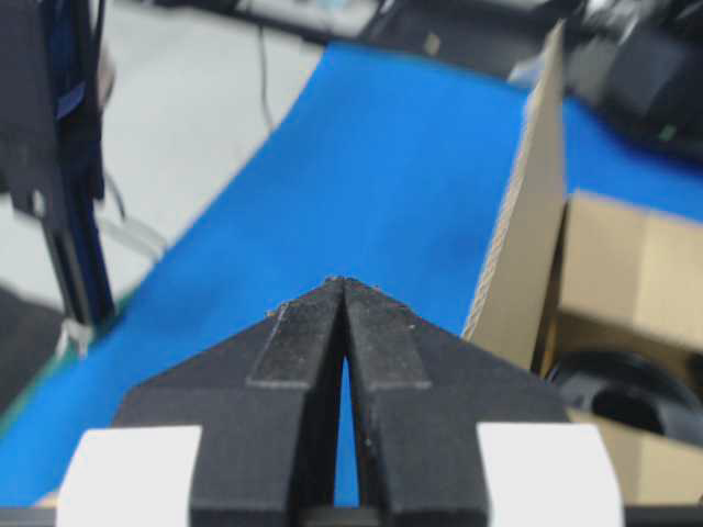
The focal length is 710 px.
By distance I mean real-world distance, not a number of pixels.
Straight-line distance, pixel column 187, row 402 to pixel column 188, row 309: 38 centimetres.
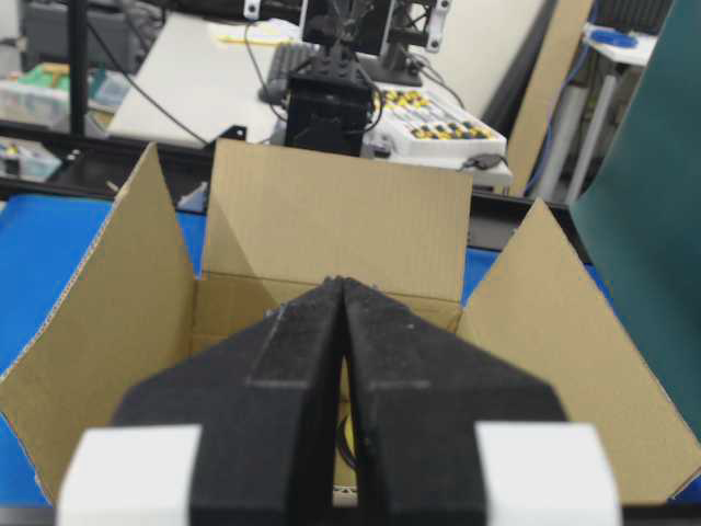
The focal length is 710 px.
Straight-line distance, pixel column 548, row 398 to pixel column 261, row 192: 39 centimetres.
